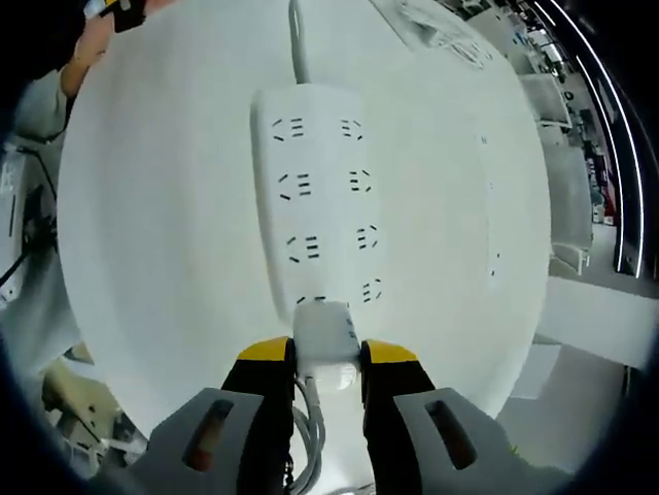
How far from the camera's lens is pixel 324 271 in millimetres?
162

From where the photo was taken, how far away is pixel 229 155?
154 millimetres

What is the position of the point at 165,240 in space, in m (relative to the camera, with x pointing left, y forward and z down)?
(0.133, 0.142, -0.004)

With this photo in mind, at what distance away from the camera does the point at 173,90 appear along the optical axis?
125 mm

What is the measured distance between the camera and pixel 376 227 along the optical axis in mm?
178

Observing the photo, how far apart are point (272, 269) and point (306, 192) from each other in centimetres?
6.9

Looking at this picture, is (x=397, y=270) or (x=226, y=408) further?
(x=397, y=270)

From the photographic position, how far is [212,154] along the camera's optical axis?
5.88 inches

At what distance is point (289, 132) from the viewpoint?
146 millimetres

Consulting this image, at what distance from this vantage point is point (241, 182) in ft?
0.527

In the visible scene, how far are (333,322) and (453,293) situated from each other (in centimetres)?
21.7

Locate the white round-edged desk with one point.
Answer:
(164, 248)

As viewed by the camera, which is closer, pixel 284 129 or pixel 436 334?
pixel 284 129

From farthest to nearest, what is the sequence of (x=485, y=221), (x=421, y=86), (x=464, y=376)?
(x=464, y=376) > (x=485, y=221) > (x=421, y=86)

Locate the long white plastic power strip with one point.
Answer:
(319, 201)

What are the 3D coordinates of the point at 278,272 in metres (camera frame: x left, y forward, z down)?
(0.038, 0.164, 0.021)

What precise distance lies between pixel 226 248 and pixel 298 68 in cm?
18.5

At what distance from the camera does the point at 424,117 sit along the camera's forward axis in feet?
0.714

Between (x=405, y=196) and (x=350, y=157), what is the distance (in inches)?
3.27
